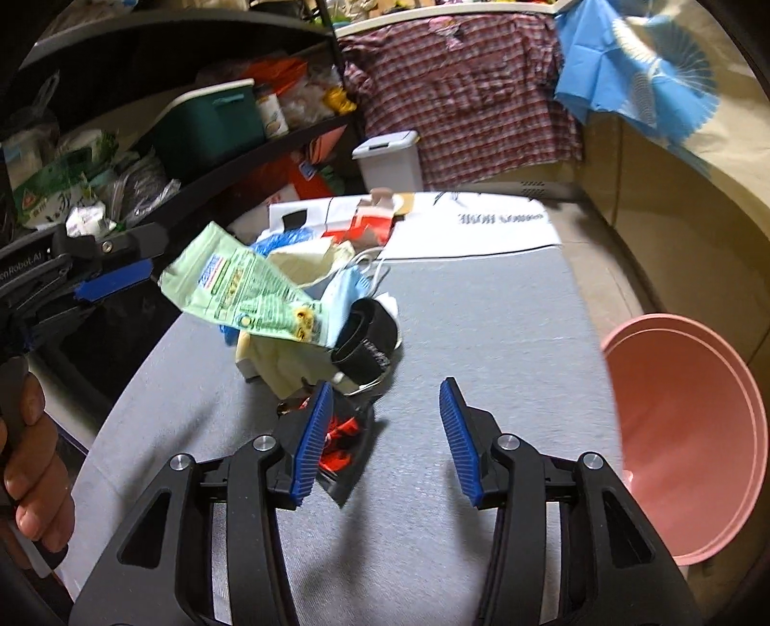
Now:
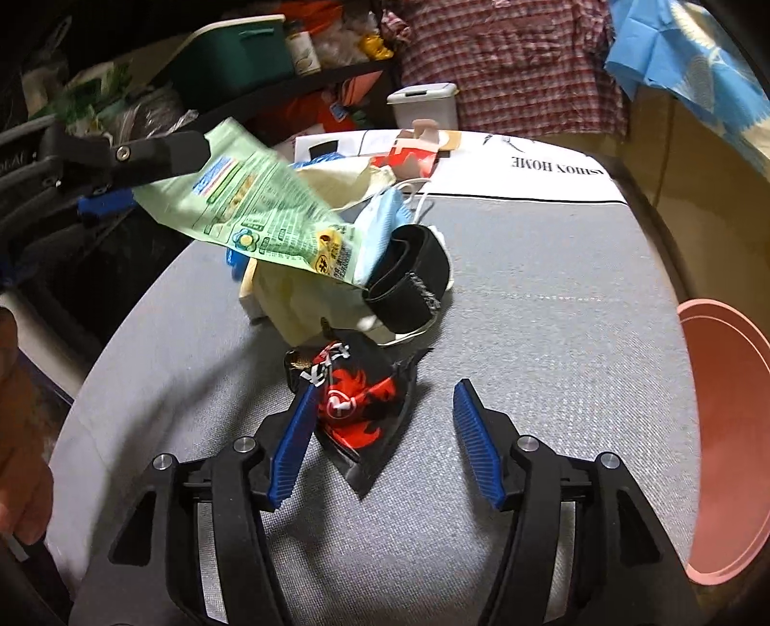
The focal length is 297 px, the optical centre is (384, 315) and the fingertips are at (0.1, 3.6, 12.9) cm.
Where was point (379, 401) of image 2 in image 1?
[347, 435]
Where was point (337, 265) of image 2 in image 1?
[313, 333]
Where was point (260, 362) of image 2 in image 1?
[255, 412]
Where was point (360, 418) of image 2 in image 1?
[335, 448]
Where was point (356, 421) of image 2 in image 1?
[332, 450]
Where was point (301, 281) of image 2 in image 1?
[286, 348]
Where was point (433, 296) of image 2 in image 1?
[384, 355]
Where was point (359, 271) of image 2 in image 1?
[329, 337]
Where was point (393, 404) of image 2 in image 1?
[357, 437]
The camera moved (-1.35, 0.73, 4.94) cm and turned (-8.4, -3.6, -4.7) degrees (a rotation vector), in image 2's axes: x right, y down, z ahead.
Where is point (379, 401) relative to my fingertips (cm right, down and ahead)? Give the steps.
Match in image 1: (347, 435)
Lens distortion: too large to triangulate
Depth: about 11.9 cm
Right of the camera = (x - centre x) * depth / focal length = (379 - 384) * 11.9 / 297 = -0.2 cm
Down from the camera = (y - centre y) * depth / focal length = (401 - 315) * 11.9 / 297 = 3.4 cm
From the fingertips = (right, down, depth) - fingertips = (-0.2, 3.4, 11.9) - (0.1, 3.6, 12.9) = (-0.3, -0.2, -1.0) cm
Between the fingers? yes
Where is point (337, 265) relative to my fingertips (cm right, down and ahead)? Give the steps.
Match in image 1: (313, 333)
Lens distortion: too large to triangulate
Depth: about 14.5 cm
Right of the camera = (x - centre x) * depth / focal length = (337 - 384) * 14.5 / 297 = -2.3 cm
Down from the camera = (y - centre y) * depth / focal length = (265 - 315) * 14.5 / 297 = -2.4 cm
From the fingertips = (right, down, depth) - fingertips = (-2.3, -2.4, 14.5) - (0.1, 3.6, 12.9) = (-2.4, -6.0, 1.6) cm
Between the fingers? no
